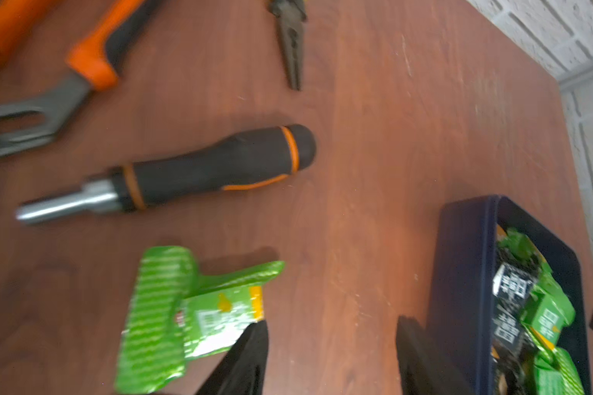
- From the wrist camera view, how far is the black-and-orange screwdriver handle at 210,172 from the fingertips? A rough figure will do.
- ~11 cm
